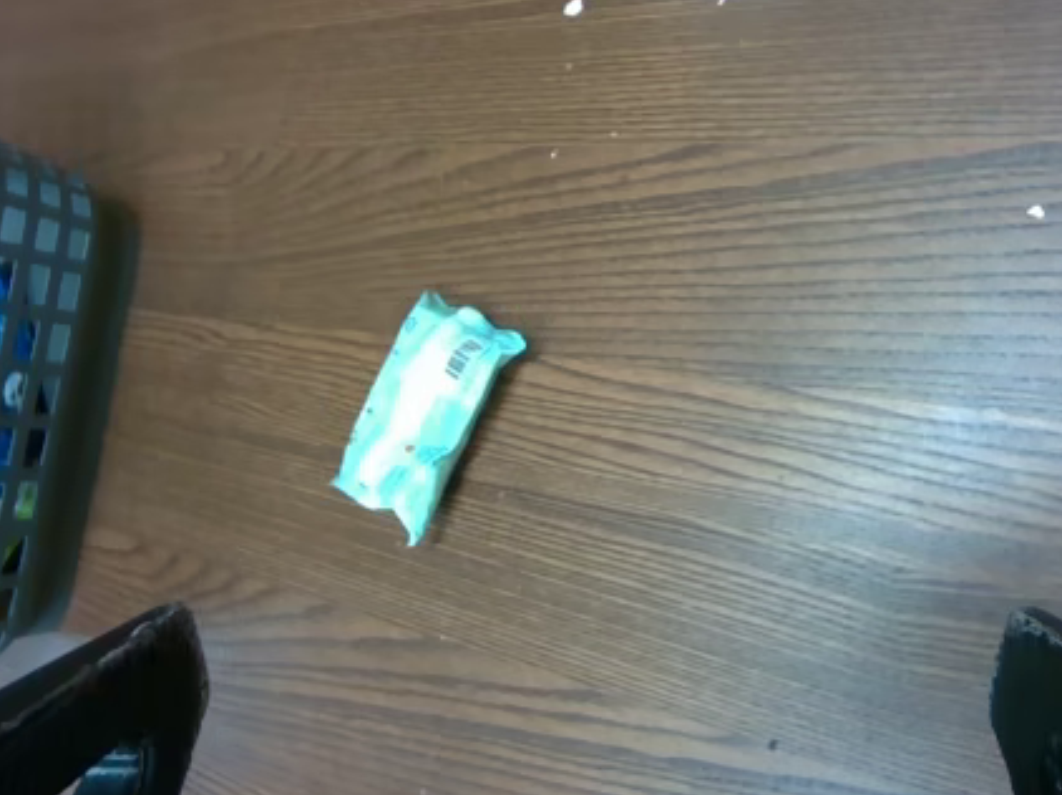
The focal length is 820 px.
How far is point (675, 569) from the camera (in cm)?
40.1
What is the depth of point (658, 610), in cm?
40.2
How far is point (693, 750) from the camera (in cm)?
38.5
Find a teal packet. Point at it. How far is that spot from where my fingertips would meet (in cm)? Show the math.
Where the fingertips would meet: pixel (592, 650), depth: about 9.5 cm
Teal packet: pixel (446, 358), depth: about 44.0 cm
Forward = object depth - fingertip depth = 44.0 - 9.5 = 34.5 cm
Right of the fingertips: about -7.9 cm
Down from the fingertips: about -3.1 cm
Distance = sqrt(forward^2 + right^2 + down^2) = sqrt(34.5^2 + (-7.9)^2 + (-3.1)^2) = 35.5 cm
